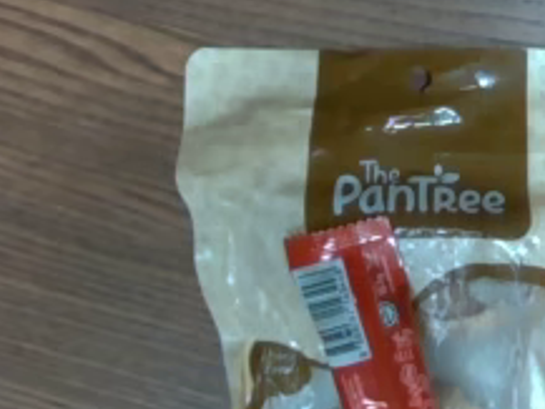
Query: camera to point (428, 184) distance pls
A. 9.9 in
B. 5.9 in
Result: A
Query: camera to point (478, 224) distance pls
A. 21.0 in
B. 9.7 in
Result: B
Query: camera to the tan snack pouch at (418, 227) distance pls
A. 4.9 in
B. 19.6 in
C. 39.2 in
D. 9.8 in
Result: D
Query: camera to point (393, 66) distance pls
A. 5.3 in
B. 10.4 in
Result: B
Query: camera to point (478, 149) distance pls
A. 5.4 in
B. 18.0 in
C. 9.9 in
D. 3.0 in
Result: C
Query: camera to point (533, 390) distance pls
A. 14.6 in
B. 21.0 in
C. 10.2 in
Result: C
